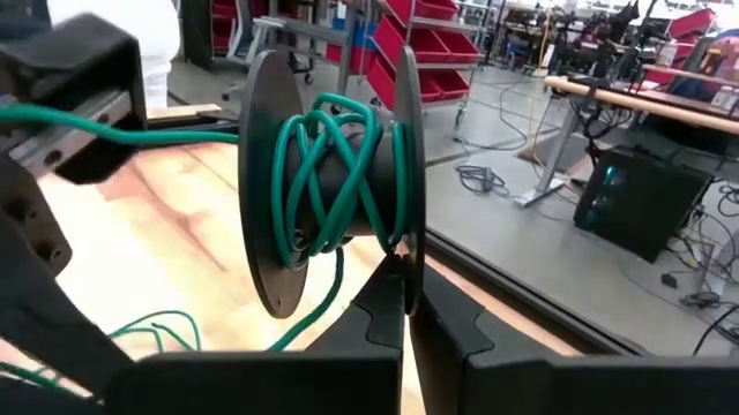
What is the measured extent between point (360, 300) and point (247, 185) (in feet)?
0.129

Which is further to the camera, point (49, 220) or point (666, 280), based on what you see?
point (666, 280)

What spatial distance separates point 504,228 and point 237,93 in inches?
105.04

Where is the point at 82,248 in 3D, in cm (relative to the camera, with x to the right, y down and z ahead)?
(-25.9, 3.5, 33.1)

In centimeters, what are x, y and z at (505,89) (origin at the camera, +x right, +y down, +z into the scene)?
(193.7, -174.5, 538.8)

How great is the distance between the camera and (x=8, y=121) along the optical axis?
0.106m

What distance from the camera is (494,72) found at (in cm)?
612.1

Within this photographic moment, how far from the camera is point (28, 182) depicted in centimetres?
9.7

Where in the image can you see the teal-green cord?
[335, 173]

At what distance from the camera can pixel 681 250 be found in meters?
2.101

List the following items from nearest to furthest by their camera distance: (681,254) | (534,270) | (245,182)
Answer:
(245,182), (534,270), (681,254)

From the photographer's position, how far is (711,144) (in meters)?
1.890

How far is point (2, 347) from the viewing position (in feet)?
0.775

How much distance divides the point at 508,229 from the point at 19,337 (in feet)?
7.144

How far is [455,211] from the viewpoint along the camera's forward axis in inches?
86.11

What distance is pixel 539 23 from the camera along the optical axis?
542.4 cm

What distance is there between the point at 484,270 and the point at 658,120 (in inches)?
91.51

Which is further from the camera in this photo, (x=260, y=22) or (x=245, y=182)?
(x=260, y=22)
